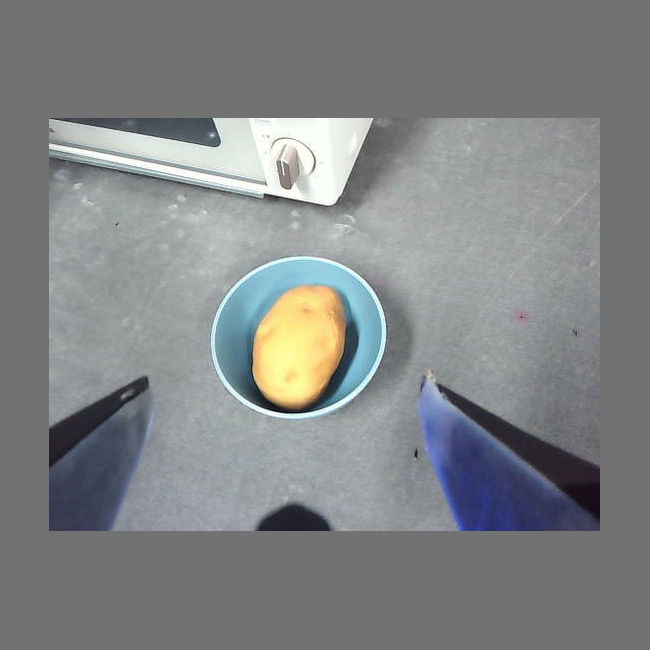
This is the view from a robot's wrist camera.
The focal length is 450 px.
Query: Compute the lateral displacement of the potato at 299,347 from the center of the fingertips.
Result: 0.9 centimetres right
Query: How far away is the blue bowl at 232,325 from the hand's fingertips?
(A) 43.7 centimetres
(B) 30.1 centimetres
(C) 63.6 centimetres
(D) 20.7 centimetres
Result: (D) 20.7 centimetres
